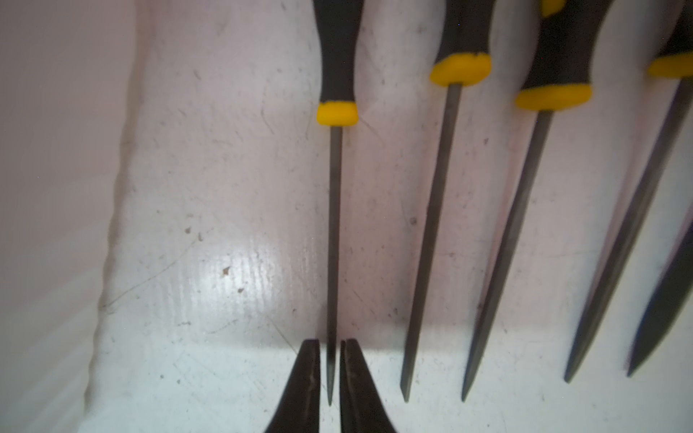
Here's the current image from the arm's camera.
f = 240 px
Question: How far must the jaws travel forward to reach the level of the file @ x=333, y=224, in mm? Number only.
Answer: 17

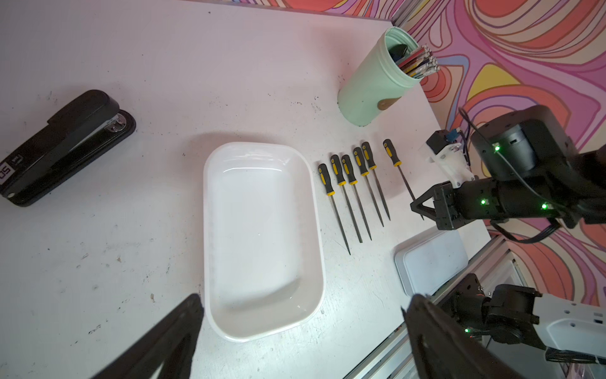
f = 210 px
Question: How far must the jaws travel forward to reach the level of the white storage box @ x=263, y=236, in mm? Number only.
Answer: 219

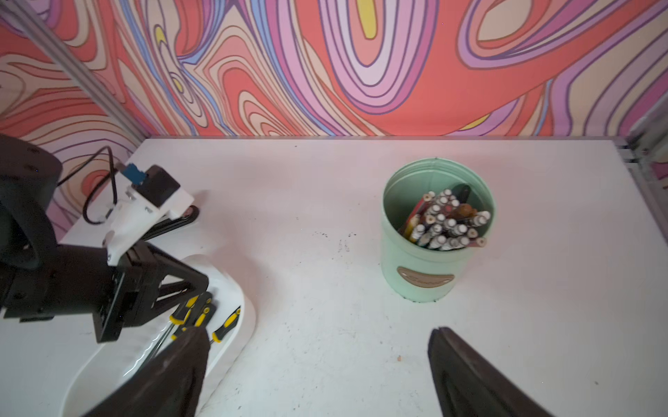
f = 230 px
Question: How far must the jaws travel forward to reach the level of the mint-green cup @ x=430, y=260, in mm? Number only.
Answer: 115

